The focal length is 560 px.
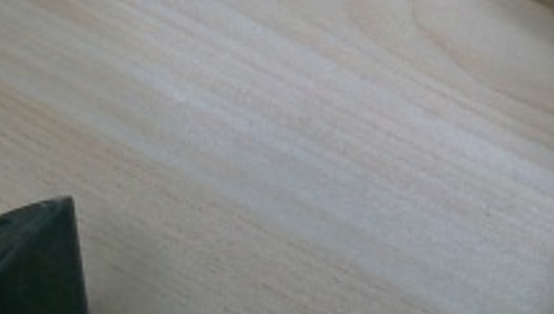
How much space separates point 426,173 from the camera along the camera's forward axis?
0.110m

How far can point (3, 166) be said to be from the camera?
11.6cm

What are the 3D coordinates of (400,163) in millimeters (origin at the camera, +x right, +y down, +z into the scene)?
(25, 1, 112)

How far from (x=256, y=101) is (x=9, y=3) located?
6.7 centimetres

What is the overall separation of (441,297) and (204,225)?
4.6 cm

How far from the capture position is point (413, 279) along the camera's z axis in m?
0.100

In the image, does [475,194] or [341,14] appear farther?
[341,14]

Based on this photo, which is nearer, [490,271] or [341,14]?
[490,271]

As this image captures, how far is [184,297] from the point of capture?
3.96 inches

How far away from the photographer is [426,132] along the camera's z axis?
4.52 inches

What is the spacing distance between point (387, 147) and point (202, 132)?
0.126 feet

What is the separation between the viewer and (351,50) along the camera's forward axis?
0.414ft

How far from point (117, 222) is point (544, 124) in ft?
0.291

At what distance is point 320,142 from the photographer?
11.5 centimetres

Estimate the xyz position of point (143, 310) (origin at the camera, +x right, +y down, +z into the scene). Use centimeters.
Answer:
(-2.4, 2.7, 10.0)

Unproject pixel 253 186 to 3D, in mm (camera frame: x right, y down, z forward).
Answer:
(-4, 6, 111)

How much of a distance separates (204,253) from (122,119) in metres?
0.036

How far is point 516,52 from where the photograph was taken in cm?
12.4

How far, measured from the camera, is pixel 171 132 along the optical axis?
11.8cm

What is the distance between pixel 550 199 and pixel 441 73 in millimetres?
35
